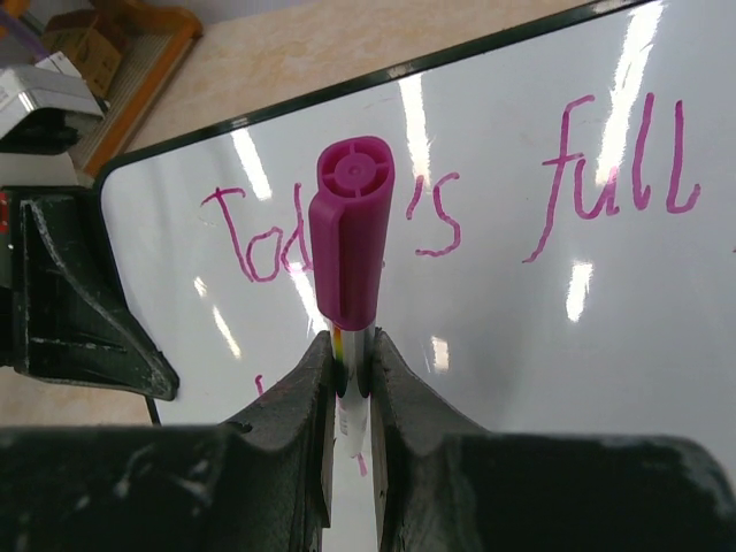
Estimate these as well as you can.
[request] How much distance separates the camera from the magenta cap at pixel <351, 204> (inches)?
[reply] About 2.7 inches from the camera.
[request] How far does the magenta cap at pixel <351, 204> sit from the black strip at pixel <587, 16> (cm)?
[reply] Straight line: 13.9 centimetres.
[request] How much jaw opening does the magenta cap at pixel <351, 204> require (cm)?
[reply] Something like 1.3 centimetres.
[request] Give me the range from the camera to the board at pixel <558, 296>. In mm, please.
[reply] 176 millimetres or so.
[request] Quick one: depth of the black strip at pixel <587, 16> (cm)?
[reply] I'd estimate 15.3 centimetres.
